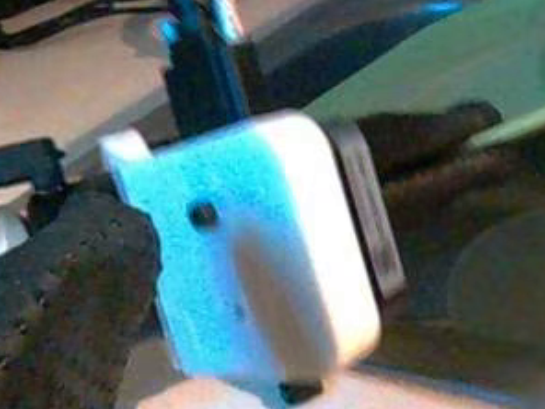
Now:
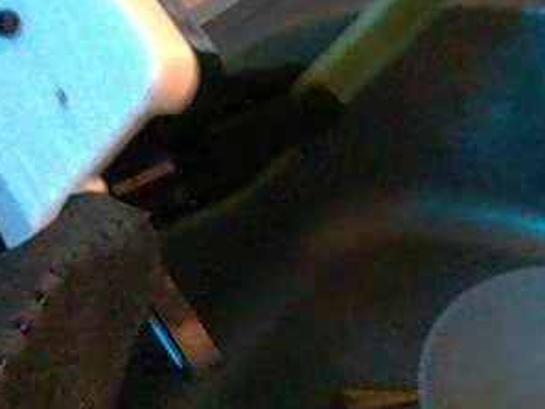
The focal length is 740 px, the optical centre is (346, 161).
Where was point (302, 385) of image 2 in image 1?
hidden
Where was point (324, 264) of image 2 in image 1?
hidden
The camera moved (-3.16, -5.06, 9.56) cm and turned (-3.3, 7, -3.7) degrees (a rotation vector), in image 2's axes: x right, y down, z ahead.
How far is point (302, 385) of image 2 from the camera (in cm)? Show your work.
Same point in image 1: hidden, so can't triangulate
Depth ~ 43.8 cm
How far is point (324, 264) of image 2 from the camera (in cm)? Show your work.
Same point in image 1: hidden, so can't triangulate
Depth ~ 50.2 cm
